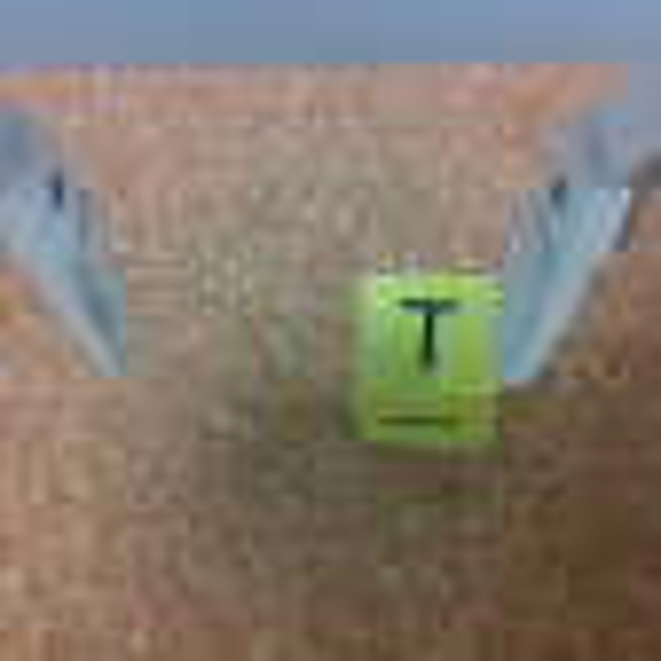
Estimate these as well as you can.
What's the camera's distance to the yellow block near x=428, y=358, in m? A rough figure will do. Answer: Around 0.20 m.
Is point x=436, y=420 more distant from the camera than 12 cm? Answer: Yes.
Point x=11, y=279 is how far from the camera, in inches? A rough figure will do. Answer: Around 10 in.
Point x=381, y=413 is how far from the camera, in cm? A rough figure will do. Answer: Around 20 cm.
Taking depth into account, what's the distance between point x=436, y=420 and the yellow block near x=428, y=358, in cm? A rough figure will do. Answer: Around 2 cm.
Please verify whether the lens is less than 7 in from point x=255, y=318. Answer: No.
